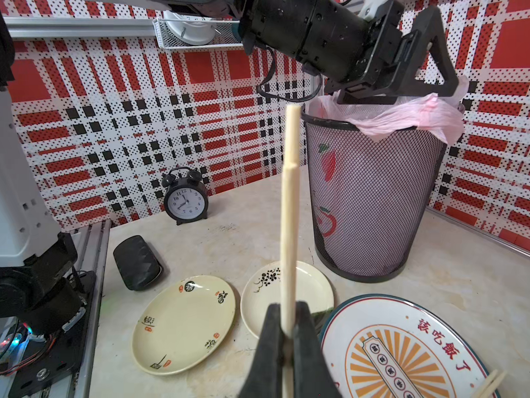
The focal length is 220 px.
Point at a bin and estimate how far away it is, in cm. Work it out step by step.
Position in the image: (374, 207)
Edge pixels: (311, 201), (425, 208)
Size in the image = √((425 − 311)² + (208 − 201)²) = 114 px
Physical size ≈ 18.2 cm
Distance = focal length × physical size / size in the image = 220 × 18.2 / 114 = 35.1 cm
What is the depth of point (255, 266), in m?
0.452
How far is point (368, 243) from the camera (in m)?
0.363
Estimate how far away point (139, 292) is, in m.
0.411
